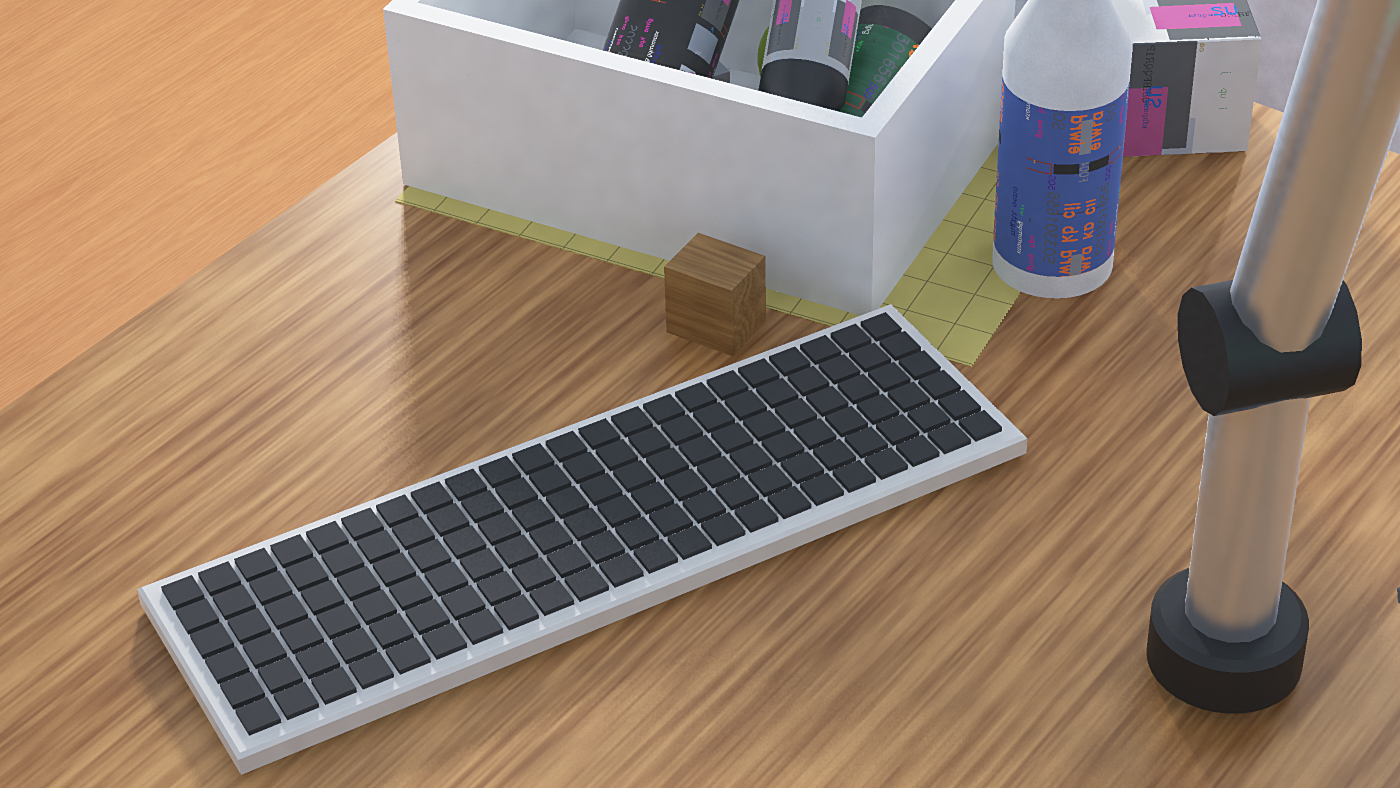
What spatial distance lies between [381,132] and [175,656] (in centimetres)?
182.9

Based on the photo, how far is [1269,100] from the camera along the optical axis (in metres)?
2.12

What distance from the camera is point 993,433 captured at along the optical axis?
4.651 feet

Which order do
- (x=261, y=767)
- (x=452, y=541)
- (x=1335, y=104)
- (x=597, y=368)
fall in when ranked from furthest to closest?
(x=597, y=368) → (x=452, y=541) → (x=261, y=767) → (x=1335, y=104)

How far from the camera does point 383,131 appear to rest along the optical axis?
3.10 meters

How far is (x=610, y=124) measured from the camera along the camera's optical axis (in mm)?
1519

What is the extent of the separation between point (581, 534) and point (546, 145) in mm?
282

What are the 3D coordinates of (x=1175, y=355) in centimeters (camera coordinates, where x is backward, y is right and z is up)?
(-148.7, 25.5, 2.1)

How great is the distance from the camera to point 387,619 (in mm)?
1321

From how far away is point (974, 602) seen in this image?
1.35m

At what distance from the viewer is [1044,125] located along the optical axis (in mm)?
1456

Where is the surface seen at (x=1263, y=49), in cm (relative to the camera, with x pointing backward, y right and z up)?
(-209.5, 42.6, 26.1)

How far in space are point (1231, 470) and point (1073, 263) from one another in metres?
0.32

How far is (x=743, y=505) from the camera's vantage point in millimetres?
1381

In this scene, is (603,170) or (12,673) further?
(603,170)

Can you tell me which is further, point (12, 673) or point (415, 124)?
point (415, 124)

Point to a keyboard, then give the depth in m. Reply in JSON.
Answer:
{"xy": [568, 533], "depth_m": 1.369}

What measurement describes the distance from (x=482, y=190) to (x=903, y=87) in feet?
0.88
